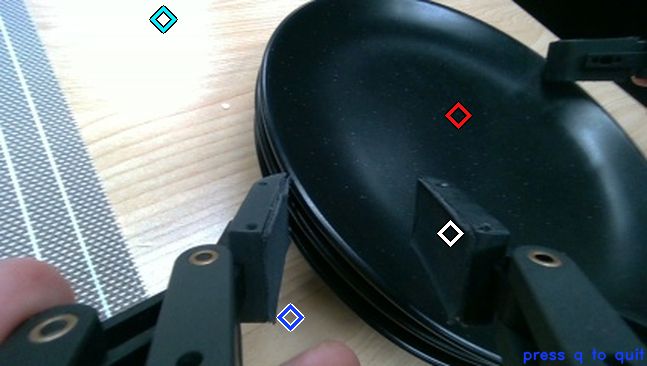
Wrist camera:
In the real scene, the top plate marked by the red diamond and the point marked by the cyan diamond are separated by seven inches, point to point.
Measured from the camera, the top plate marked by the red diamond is eight inches away.
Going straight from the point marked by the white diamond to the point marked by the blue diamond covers three inches.
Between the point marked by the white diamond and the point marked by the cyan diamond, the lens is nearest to the point marked by the white diamond.
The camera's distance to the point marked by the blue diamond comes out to five inches.
